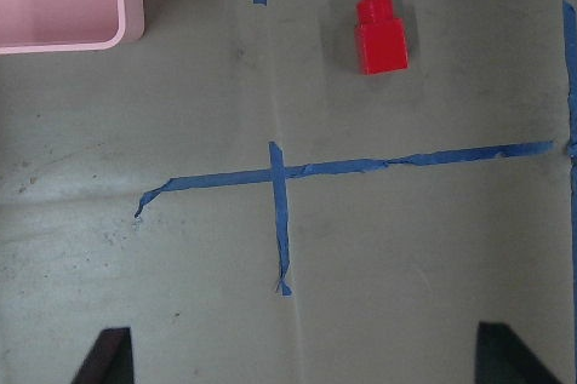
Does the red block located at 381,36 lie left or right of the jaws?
Should be right.
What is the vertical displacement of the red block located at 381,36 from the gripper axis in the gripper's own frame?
Jog 10.3cm up.
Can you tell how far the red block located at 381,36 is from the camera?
Around 40.7cm.
